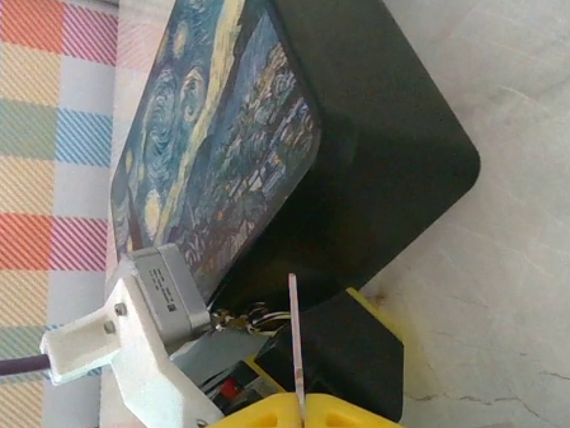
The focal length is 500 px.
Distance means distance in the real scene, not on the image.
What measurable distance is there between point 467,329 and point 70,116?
2.560 feet

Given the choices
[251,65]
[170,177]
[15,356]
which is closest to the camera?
[251,65]

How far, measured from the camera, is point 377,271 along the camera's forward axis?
0.252 metres

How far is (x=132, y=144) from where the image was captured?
35.3cm

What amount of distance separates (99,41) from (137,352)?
2.601 feet

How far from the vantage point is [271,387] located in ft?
0.588

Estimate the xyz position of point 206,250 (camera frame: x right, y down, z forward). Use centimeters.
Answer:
(-3.6, 1.7, 22.9)

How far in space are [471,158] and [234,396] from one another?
13.3 cm

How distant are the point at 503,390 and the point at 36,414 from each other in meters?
0.797

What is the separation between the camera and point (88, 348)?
0.204 metres

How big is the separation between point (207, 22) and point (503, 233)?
0.171 m

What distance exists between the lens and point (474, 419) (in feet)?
0.659

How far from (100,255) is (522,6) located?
773mm

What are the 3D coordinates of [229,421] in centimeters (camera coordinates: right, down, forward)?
(-0.9, 3.3, 7.8)

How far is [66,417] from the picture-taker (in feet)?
2.629

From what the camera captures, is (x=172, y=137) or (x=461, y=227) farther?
(x=172, y=137)

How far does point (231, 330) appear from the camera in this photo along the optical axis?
0.236 m

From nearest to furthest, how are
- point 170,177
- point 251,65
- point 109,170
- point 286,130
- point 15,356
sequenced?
1. point 286,130
2. point 251,65
3. point 170,177
4. point 15,356
5. point 109,170

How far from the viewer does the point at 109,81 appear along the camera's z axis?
0.863 meters

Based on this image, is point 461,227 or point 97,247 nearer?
point 461,227

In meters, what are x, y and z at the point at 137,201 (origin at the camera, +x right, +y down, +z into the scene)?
(-0.097, -0.008, 0.332)

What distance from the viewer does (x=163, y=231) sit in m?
0.284
